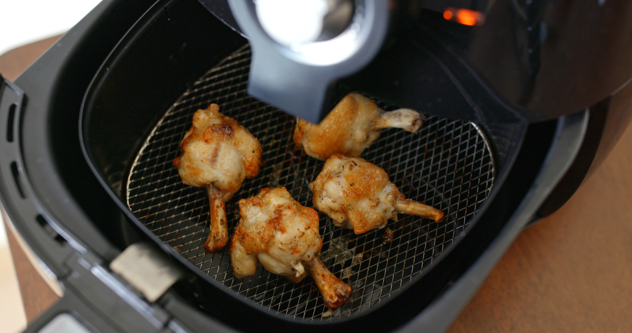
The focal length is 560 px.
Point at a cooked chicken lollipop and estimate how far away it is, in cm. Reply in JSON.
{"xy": [217, 164], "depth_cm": 30.3}
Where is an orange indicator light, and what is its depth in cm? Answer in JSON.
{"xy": [464, 16], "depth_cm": 21.9}
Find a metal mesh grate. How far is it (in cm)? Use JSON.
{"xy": [349, 255], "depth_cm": 30.6}
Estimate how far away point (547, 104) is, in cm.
22.9
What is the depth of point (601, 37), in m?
0.215
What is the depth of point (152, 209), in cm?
30.8
